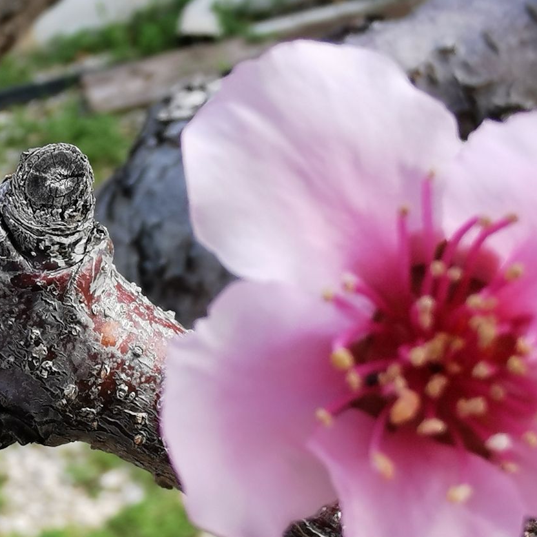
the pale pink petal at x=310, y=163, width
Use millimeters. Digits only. 15
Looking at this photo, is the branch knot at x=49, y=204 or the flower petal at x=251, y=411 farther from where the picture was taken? branch knot
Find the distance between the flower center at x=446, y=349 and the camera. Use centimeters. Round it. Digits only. 9
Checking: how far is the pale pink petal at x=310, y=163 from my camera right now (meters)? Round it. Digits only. 0.09
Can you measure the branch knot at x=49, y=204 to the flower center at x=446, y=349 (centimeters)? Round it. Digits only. 4
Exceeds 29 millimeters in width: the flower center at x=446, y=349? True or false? false
